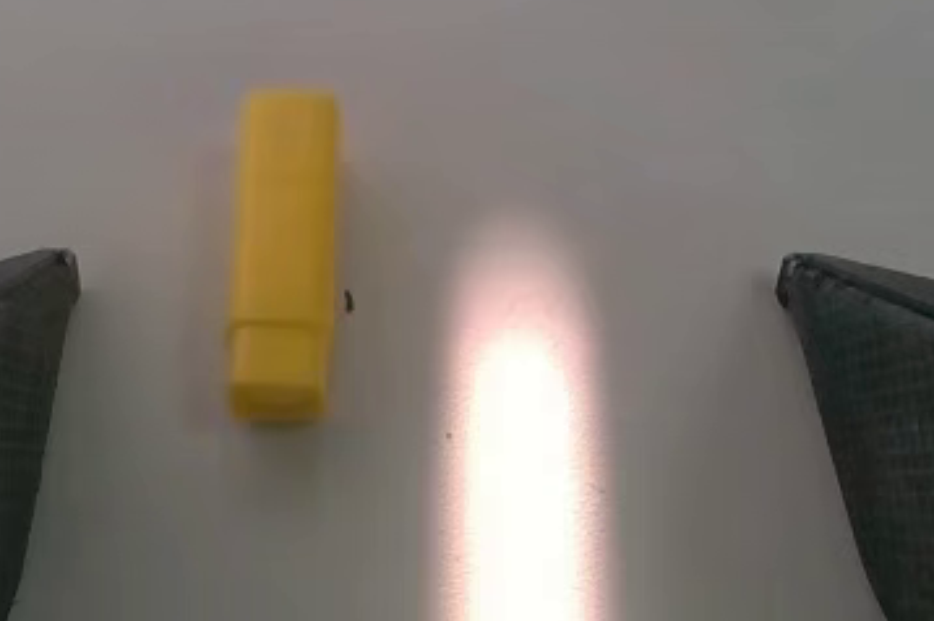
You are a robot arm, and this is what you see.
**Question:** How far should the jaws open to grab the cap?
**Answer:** Approximately 1.0 centimetres.

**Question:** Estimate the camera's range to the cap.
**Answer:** Approximately 9.8 centimetres.

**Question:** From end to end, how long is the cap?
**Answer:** Approximately 3.4 centimetres.

